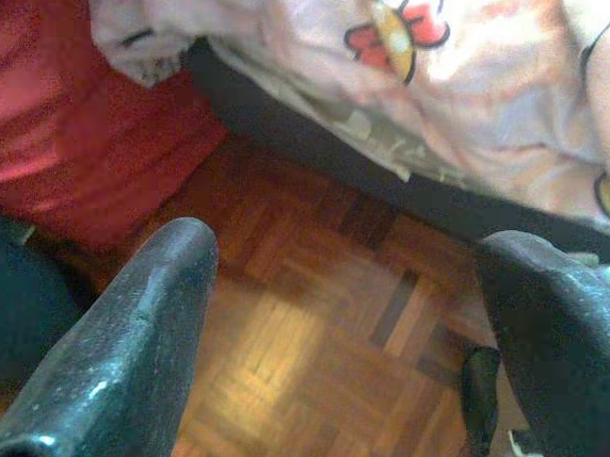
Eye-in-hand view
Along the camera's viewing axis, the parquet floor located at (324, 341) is 0.654 meters out.
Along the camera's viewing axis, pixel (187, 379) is 0.080 meters out.
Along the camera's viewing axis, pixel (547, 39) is 0.242 meters out.
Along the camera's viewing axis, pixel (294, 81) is 0.446 meters out.
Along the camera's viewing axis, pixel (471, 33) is 0.271 meters out.
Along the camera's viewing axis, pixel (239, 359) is 0.670 meters out.
